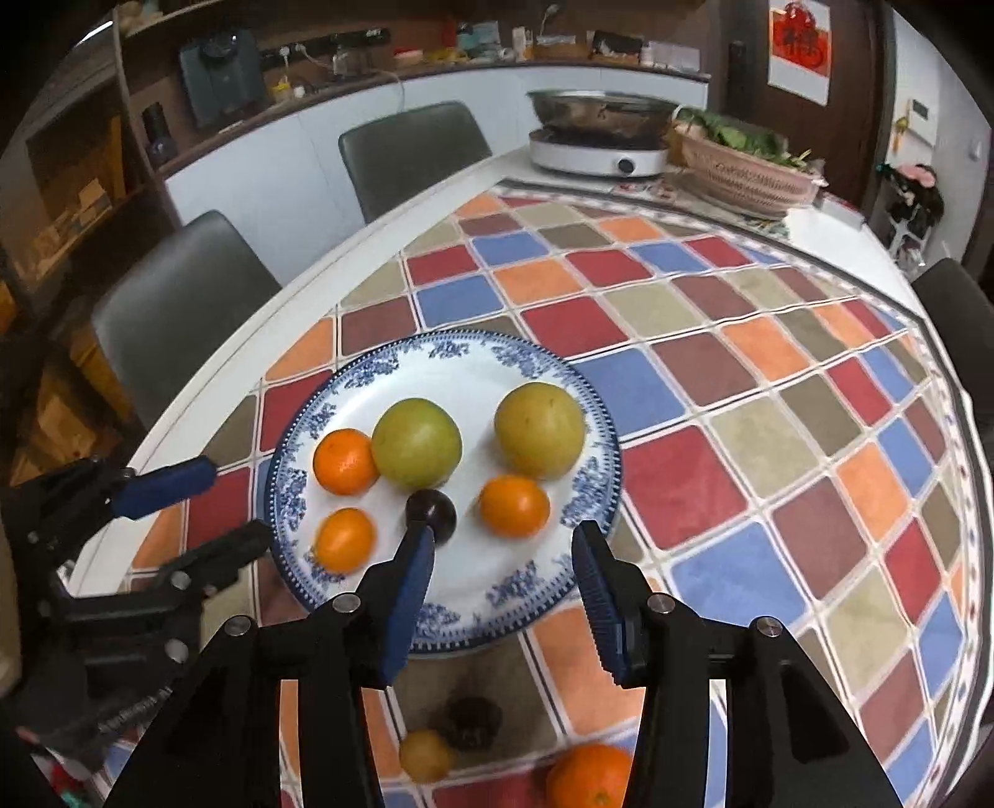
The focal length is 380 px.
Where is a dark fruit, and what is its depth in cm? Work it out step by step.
Pixel: (429, 506)
Edges: (408, 498), (455, 529)
Size in pixels = √((455 - 408)² + (529 - 498)²) = 56 px
Real size ≈ 2.8 cm
Depth = focal length · real size / size in pixels = 380 · 2.8 / 56 = 19.0 cm
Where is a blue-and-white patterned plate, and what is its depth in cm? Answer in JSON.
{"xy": [491, 585], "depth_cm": 17.5}
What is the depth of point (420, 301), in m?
0.334
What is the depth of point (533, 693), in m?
0.148
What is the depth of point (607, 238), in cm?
38.1
